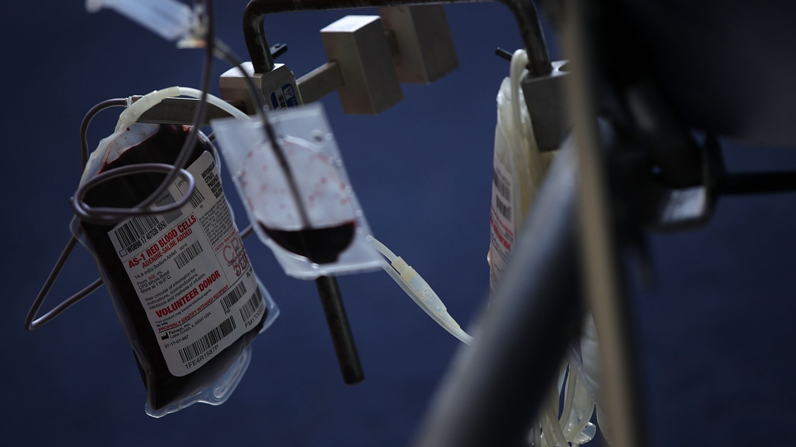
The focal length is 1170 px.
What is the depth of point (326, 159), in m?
0.548
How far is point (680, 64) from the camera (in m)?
0.474
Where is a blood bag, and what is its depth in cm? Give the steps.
Location: (175, 269)
Edge pixels: (132, 109), (213, 403)
Apparent size = sqrt((213 - 132)^2 + (403 - 109)^2) = 305 px
Physical size ≈ 18.4 cm
Distance from the camera = focal length * physical size / apparent size = 1170 * 18.4 / 305 = 70.6 cm
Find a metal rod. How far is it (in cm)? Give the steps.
Location: (396, 0)
Edge pixels: (243, 14), (535, 11)
Apparent size = sqrt((535 - 243)^2 + (14 - 11)^2) = 292 px
Physical size ≈ 15.8 cm
Distance from the camera = focal length * physical size / apparent size = 1170 * 15.8 / 292 = 63.3 cm
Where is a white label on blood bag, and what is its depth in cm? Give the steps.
Location: (191, 272)
Edge pixels: (188, 167), (202, 365)
Apparent size = sqrt((202 - 188)^2 + (365 - 167)^2) = 198 px
Physical size ≈ 12.0 cm
Distance from the camera = focal length * physical size / apparent size = 1170 * 12.0 / 198 = 70.9 cm
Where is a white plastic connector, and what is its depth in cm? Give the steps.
Location: (420, 292)
Edge pixels: (371, 236), (468, 344)
Apparent size = sqrt((468 - 371)^2 + (344 - 236)^2) = 145 px
Physical size ≈ 9.5 cm
Distance from the camera = focal length * physical size / apparent size = 1170 * 9.5 / 145 = 76.7 cm
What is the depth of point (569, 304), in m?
0.417
